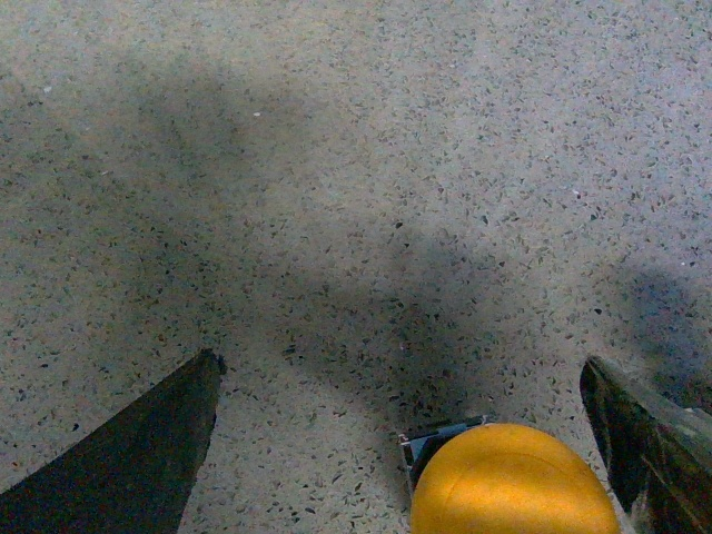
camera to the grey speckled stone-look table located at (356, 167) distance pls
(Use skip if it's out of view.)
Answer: Around 7.6 inches
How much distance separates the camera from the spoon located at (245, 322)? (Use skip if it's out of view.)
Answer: skip
